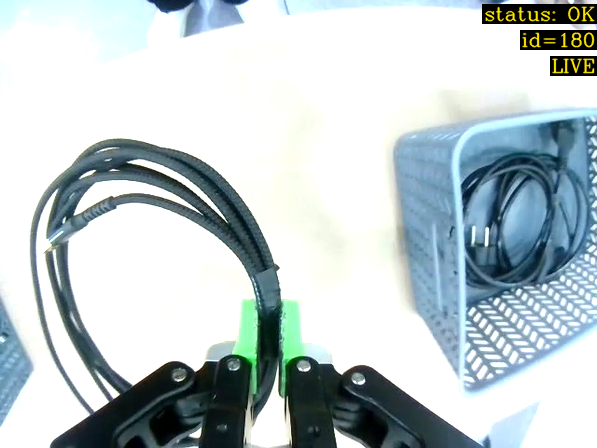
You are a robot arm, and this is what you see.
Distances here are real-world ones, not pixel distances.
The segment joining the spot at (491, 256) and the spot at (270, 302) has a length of 10.3 in.
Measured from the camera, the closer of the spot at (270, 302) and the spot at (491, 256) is the spot at (270, 302).
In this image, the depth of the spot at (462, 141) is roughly 7.0 in.
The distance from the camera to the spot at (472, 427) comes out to 17.4 in.
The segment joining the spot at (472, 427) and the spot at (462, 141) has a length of 19.6 in.
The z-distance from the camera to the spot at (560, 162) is 11.1 in.
